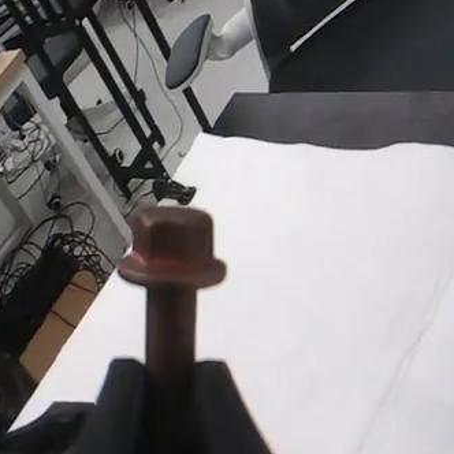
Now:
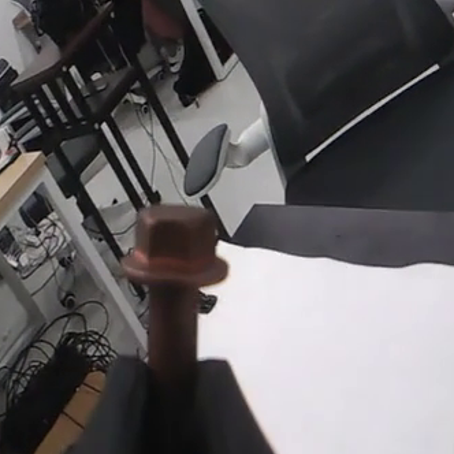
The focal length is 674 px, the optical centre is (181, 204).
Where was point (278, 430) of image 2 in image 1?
[255, 308]
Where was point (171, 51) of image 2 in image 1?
out of view
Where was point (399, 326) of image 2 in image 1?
[375, 205]
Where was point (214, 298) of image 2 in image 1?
[193, 190]
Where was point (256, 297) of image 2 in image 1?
[235, 184]
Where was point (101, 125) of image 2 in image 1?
[82, 20]
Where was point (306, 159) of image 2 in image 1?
[291, 49]
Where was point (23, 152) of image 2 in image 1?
[2, 51]
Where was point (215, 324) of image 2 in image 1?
hidden
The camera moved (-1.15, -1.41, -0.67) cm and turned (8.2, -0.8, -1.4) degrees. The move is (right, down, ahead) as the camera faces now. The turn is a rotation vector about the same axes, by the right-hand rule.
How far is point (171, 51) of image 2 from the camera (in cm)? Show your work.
In image 1: out of view, so can't triangulate
Depth ≈ 381.4 cm
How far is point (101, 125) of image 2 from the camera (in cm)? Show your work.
In image 1: (82, 20)
Lens distortion: small
Without the rotation = (82, 20) rotated by (-8.2, 0.8, 1.4) degrees = (97, 118)
Parallax in y = 118 - 125 = -7 px, too small to triangulate
Depth ≈ 244.7 cm
